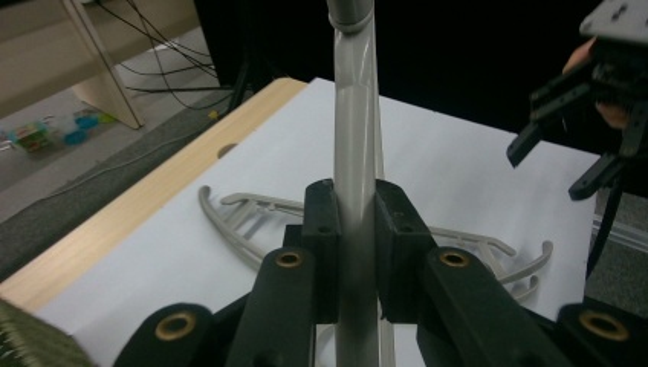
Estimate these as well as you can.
1. Any idea how far pixel (491, 263) is from pixel (139, 20)? Answer in centimeters.
164.2 centimetres.
2. the depth at pixel (86, 214)? Answer in centimeters.
129.6 centimetres.
3. From where the camera sits, does pixel (356, 263) lie nearer than pixel (139, 20)? True or false?
True.
